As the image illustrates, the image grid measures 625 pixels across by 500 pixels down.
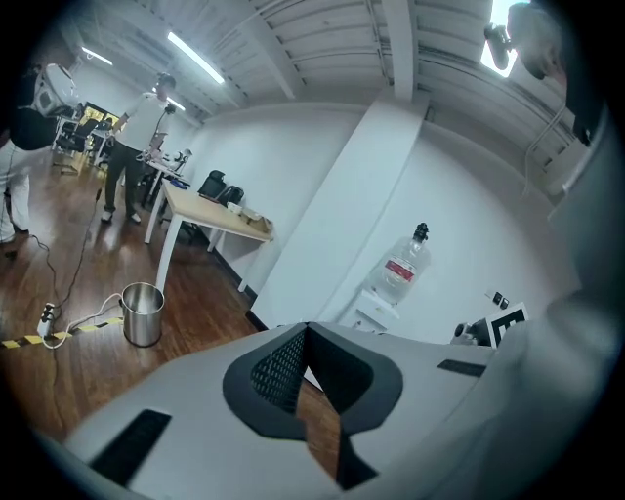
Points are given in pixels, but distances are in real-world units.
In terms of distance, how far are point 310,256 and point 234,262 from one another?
116.1 cm

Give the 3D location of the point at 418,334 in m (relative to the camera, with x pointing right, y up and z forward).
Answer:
(0.906, -0.733, 0.943)

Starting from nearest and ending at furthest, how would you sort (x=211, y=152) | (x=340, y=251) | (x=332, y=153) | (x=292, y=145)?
(x=340, y=251), (x=332, y=153), (x=292, y=145), (x=211, y=152)

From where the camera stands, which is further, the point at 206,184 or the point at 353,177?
the point at 206,184

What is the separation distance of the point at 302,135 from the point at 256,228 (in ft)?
4.490

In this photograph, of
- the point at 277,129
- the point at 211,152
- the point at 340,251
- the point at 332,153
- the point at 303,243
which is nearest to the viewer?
the point at 340,251

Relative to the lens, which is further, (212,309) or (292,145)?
(292,145)

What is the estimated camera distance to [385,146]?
1017 mm

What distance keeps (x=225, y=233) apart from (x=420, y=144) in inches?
103.79

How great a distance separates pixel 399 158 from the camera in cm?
96.2

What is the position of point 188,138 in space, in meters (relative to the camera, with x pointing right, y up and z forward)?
(-4.109, 3.710, 3.510)

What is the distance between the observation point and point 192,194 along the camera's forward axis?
4.031 ft

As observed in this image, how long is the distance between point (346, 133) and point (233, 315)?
2.251 m

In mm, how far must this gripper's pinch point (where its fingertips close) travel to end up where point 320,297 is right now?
1007

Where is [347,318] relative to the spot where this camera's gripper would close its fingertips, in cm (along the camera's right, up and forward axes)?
(25.1, -43.9, 80.6)

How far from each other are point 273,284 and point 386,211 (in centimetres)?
117.1

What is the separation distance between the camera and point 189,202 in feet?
3.021

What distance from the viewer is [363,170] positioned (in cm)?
106.6

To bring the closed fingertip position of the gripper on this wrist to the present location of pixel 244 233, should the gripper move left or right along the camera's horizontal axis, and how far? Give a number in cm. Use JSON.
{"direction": "left", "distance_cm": 57.6}

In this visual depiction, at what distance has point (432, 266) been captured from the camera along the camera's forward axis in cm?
99.0

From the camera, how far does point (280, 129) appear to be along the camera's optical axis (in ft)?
6.074

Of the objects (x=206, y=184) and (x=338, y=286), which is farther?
(x=206, y=184)

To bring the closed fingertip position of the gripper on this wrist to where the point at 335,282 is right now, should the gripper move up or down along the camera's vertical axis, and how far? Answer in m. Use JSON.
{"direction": "down", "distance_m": 0.212}

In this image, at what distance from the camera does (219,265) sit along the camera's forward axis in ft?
5.976

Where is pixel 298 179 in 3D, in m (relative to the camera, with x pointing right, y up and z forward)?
(-0.118, 0.754, 1.571)

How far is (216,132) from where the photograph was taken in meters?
2.845

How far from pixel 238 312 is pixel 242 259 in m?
0.672
